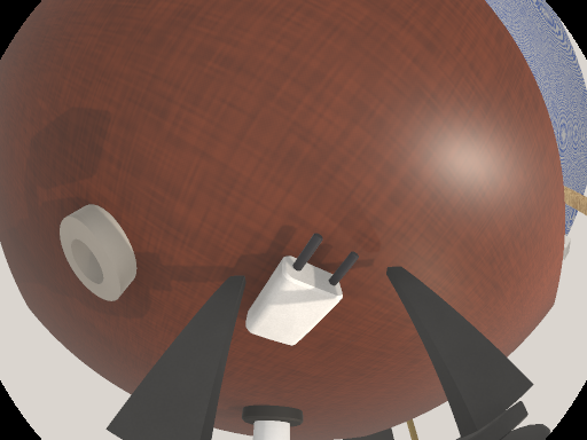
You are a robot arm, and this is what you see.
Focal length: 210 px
the charger at <296, 297> z distance from camera: 0.084 m
true distance the charger at <296, 297> to the surface at <396, 226>: 0.057 m
the surface at <394, 112> observed depth: 0.071 m
lens-to-surface at <493, 266> distance: 0.108 m
camera-to-surface at <396, 226> distance: 0.092 m
the surface at <177, 283> depth value: 0.105 m
depth reading for the surface at <234, 267>: 0.100 m
